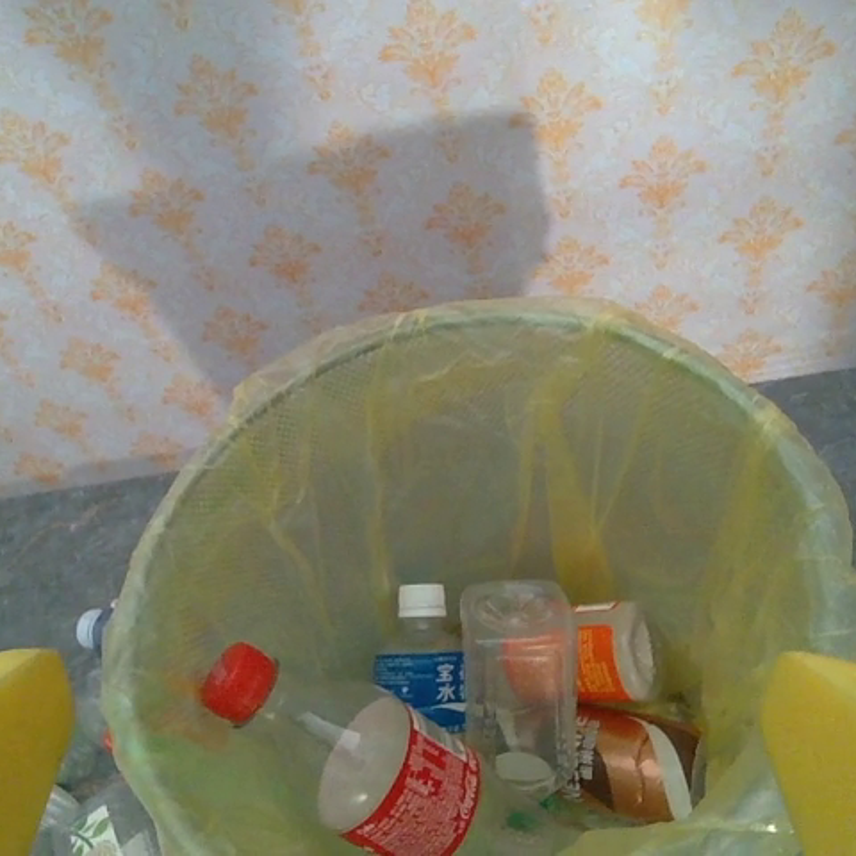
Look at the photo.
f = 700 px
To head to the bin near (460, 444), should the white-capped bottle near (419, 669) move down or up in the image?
up

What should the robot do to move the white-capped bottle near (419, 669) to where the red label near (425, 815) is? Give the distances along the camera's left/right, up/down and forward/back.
right: 0.1 cm, then down: 2.0 cm, then back: 12.1 cm

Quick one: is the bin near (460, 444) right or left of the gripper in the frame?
right

